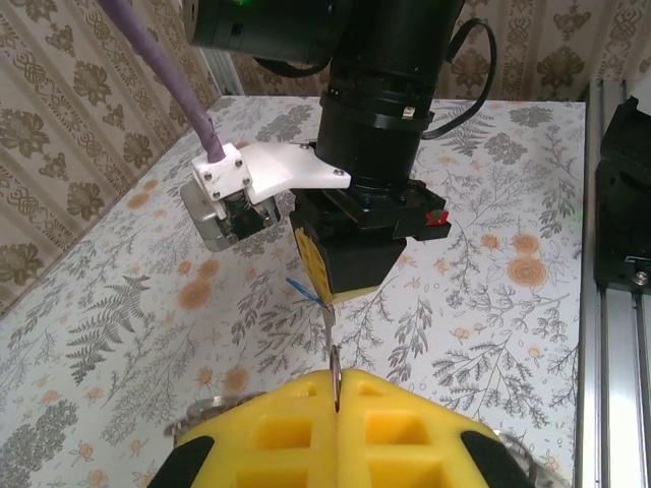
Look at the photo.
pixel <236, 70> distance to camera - 35.6 inches
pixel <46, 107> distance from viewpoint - 23.7 inches
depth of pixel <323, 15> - 6.3 inches
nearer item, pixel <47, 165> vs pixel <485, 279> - pixel <485, 279>
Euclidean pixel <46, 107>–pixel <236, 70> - 16.5 inches
